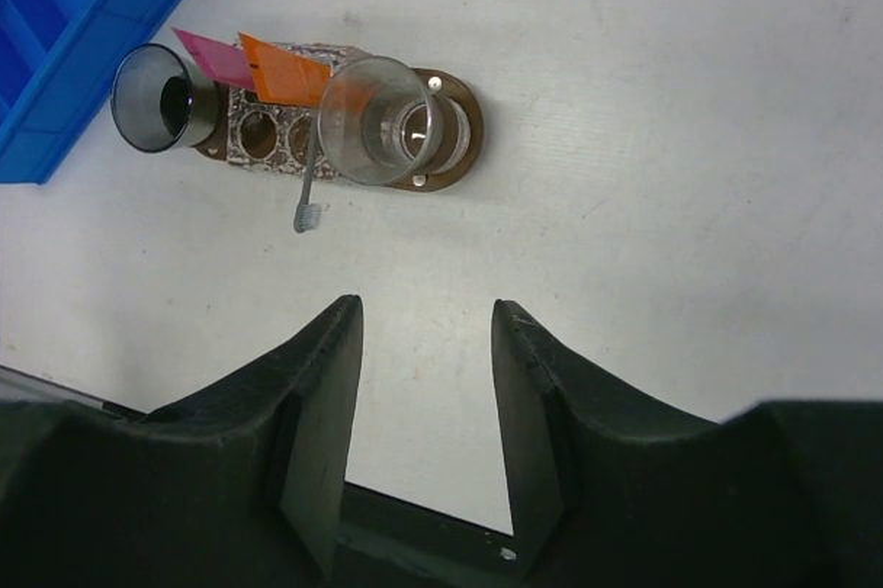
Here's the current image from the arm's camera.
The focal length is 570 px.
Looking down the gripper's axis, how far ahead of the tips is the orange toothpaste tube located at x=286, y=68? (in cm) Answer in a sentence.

Along the tool axis, the orange toothpaste tube located at x=286, y=68 sits beyond the tool tip by 24.3 centimetres.

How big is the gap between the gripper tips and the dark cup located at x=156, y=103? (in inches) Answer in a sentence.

The straight-line distance between the gripper tips and the dark cup located at x=156, y=103 is 16.6 inches.

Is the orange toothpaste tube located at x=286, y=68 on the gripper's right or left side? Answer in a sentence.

Aligning the TCP with the orange toothpaste tube located at x=286, y=68 requires a shift to the left.

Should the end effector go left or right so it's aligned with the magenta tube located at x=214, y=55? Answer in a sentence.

To center on the magenta tube located at x=214, y=55, the arm must translate left.

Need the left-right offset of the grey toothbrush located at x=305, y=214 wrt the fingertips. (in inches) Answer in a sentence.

For the fingers to line up with the grey toothbrush located at x=305, y=214, the hand should shift 3.3 inches to the left.

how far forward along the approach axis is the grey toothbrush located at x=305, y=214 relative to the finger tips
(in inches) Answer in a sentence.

The fingertips would draw level with the grey toothbrush located at x=305, y=214 after a forward move of 6.9 inches.

